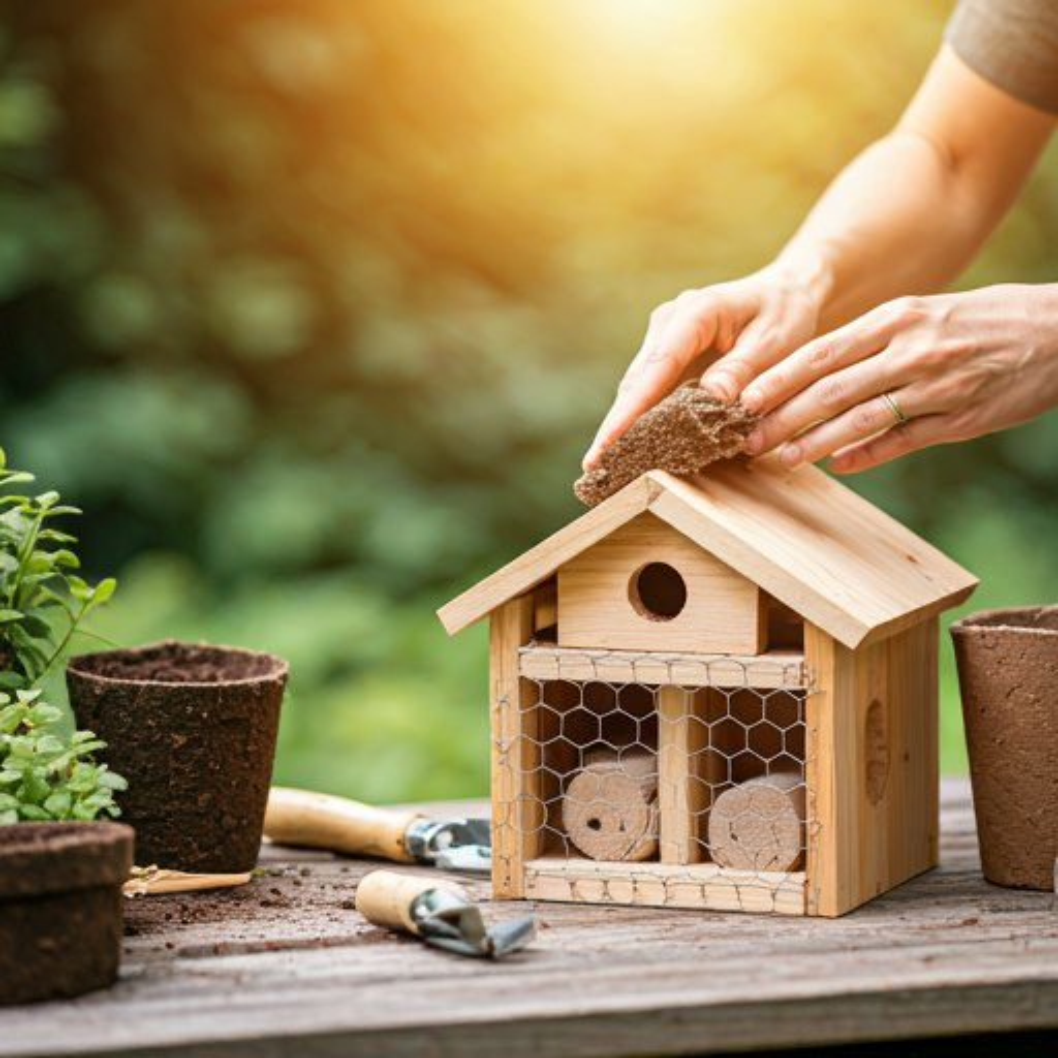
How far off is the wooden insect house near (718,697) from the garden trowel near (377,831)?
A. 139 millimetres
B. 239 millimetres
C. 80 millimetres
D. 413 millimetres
B
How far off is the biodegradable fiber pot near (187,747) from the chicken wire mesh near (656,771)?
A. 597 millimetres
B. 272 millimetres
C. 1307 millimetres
B
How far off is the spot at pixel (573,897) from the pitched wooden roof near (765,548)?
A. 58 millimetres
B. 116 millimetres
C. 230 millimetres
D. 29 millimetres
C
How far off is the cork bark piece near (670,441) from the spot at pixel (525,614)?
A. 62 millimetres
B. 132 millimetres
B
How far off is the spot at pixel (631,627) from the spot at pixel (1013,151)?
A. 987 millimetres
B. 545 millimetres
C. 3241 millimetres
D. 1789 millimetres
B
